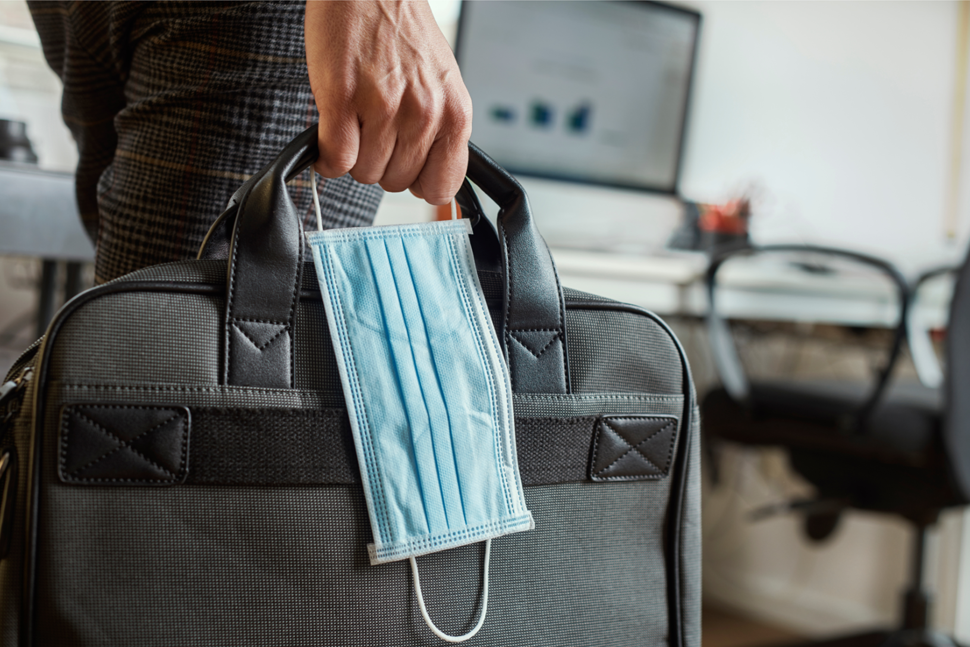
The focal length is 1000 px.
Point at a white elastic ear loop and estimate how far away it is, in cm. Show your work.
Position in the image: (315, 199)
Opposite edges: (310, 167), (320, 231)
Apparent size = √((320 − 310)² + (231 − 167)²) = 65 px
True size ≈ 4.2 cm
Depth = focal length × true size ÷ apparent size = 1000 × 4.2 ÷ 65 = 64.6 cm
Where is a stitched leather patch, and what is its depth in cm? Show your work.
Position in the image: (123, 444)
Opposite edges: (60, 444), (187, 444)
Apparent size = 187 − 60 = 127 px
True size ≈ 7.2 cm
Depth = focal length × true size ÷ apparent size = 1000 × 7.2 ÷ 127 = 56.7 cm
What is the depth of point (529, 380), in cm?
66.5
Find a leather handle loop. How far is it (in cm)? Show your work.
Position in the image: (281, 269)
Opposite edges: (200, 255), (560, 290)
Apparent size = √((560 − 200)² + (290 − 255)²) = 362 px
True size ≈ 22.1 cm
Depth = focal length × true size ÷ apparent size = 1000 × 22.1 ÷ 362 = 61.0 cm
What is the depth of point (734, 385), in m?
1.414
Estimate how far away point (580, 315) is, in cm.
69.1
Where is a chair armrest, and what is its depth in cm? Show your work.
Position in the image: (728, 347)
Opposite edges: (707, 328), (905, 316)
Apparent size = √((905 − 707)² + (328 − 316)²) = 198 px
True size ≈ 28.1 cm
Depth = focal length × true size ÷ apparent size = 1000 × 28.1 ÷ 198 = 141.9 cm
